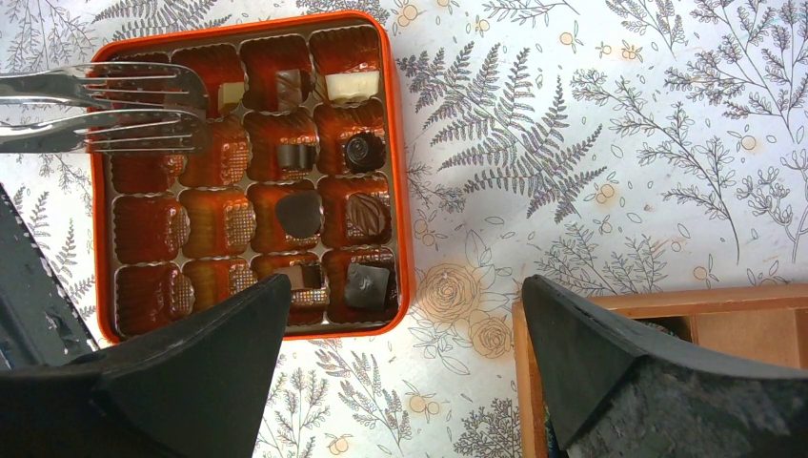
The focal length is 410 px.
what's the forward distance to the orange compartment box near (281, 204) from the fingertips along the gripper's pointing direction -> 10.3 cm
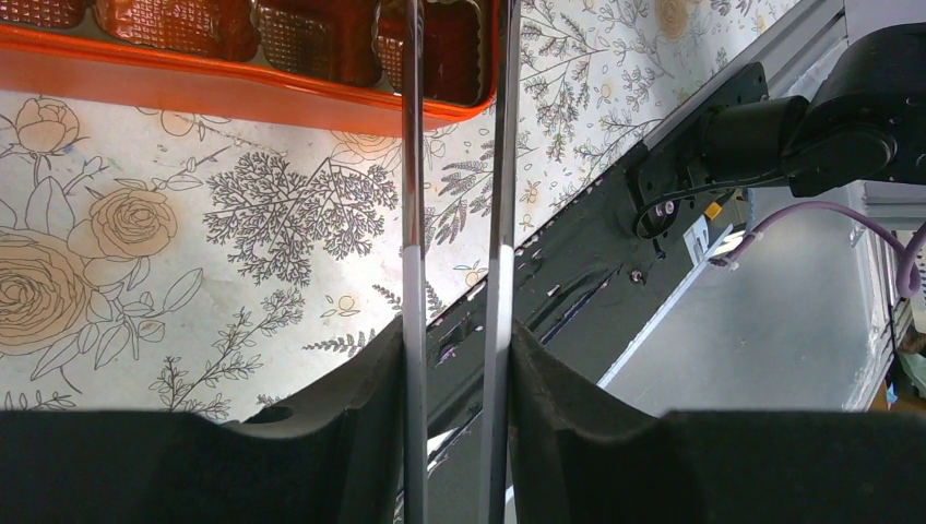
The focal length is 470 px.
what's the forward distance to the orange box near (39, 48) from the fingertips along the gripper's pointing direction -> 3.5 cm
